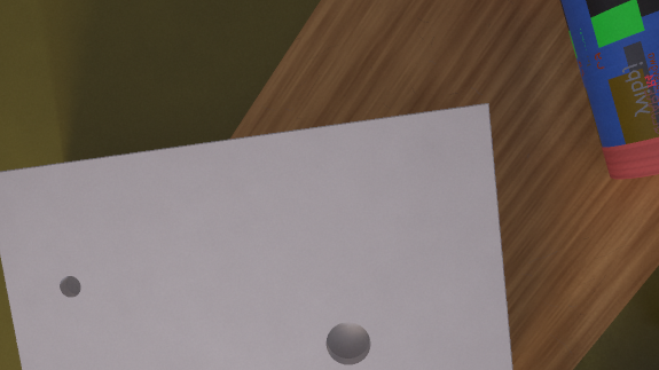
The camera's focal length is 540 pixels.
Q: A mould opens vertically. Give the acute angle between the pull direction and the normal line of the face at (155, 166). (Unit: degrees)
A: 0 deg
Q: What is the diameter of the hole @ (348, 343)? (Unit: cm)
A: 1.8 centimetres
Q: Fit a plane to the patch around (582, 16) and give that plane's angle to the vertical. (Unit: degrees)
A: 14 deg
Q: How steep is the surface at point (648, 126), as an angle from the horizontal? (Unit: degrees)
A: 46 deg
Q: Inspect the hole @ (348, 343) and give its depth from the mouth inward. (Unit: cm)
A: 0.8 centimetres
